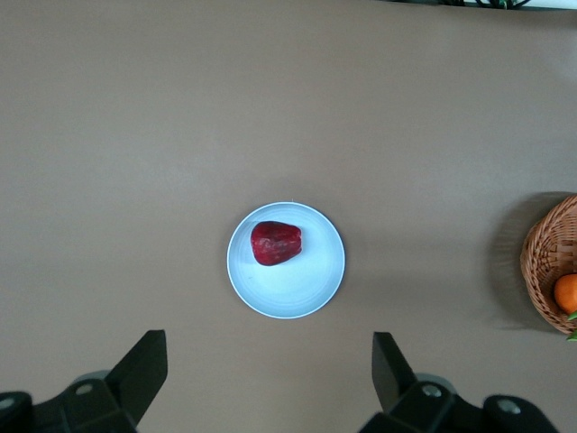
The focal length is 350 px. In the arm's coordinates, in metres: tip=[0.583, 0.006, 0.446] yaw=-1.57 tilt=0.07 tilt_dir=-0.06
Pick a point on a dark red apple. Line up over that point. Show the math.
Dark red apple: at (275, 241)
Where the gripper would land: (284, 256)
Gap right in the image ≈ -0.013 m
Gap up in the image ≈ 0.025 m
Image right, in the arm's axes = (cos(yaw), sin(yaw)) = (cos(-1.57), sin(-1.57)) = (0.001, -1.000)
Image up, in the arm's axes = (-sin(yaw), cos(yaw)) = (1.000, 0.001)
Move = gap right × image right + gap up × image up = -0.013 × (0.001, -1.000) + 0.025 × (1.000, 0.001) = (0.025, 0.013) m
Goal = tip + move = (0.583, 0.006) + (0.025, 0.013) = (0.608, 0.019) m
Length of the move = √(0.025² + 0.013²) = 0.028 m
Lined up before moving (within 0.02 m)? 0.028 ≥ 0.02, so no
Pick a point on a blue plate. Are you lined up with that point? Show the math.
Blue plate: at (291, 289)
Where the gripper would land: (284, 256)
Gap right in the image ≈ 0.011 m
Gap up in the image ≈ -0.064 m
Image right, in the arm's axes = (cos(yaw), sin(yaw)) = (cos(-1.57), sin(-1.57)) = (0.001, -1.000)
Image up, in the arm's axes = (-sin(yaw), cos(yaw)) = (1.000, 0.001)
Move = gap right × image right + gap up × image up = 0.011 × (0.001, -1.000) + (-0.064) × (1.000, 0.001) = (-0.064, -0.011) m
Goal = tip + move = (0.583, 0.006) + (-0.064, -0.011) = (0.519, -0.005) m
Length of the move = √((-0.064)² + (-0.011)²) = 0.065 m
Lined up (within 0.02 m)? 0.065 ≥ 0.02, so no
